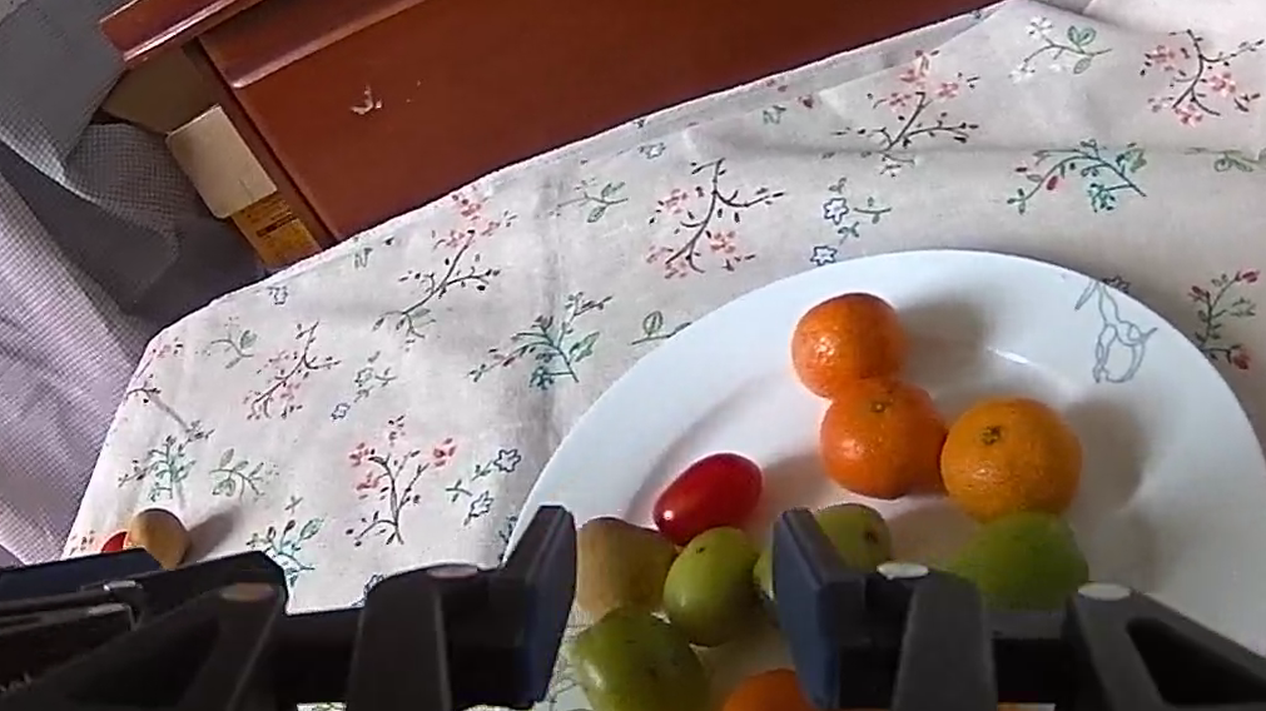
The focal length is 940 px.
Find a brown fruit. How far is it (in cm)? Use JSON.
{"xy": [612, 562], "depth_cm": 23.1}
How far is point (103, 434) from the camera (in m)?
0.592
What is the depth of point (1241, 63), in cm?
29.5
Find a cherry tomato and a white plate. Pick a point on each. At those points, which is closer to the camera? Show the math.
Cherry tomato: pixel (708, 495), depth ≈ 24.2 cm
White plate: pixel (1178, 471), depth ≈ 20.3 cm
Comparison: 20.3 < 24.2
Closer to the camera: white plate
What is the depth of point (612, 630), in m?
0.211
